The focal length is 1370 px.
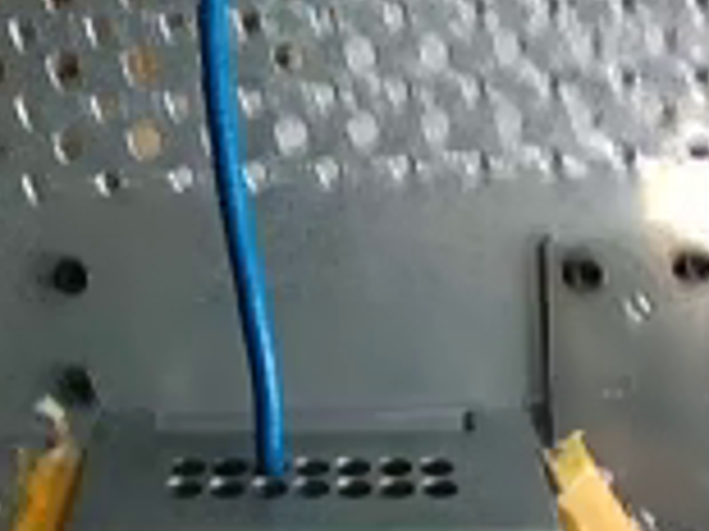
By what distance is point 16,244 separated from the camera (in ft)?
1.212

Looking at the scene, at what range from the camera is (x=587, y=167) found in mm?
378

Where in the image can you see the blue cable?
(221, 61)

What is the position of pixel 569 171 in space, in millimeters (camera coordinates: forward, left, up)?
(378, -58, 25)

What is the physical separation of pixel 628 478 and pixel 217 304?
0.124 metres

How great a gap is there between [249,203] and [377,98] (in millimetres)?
45

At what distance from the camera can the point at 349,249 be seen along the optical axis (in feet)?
1.233

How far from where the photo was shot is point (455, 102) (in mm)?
374

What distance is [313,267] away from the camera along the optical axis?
0.376 meters

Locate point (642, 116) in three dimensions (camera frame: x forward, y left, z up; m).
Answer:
(0.377, -0.078, 0.040)

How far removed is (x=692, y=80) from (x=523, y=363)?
0.292 ft

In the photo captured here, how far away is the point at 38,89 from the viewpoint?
0.366 metres

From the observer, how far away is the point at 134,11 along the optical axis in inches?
14.38

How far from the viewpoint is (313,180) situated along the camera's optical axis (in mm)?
373

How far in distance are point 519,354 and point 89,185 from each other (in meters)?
0.127
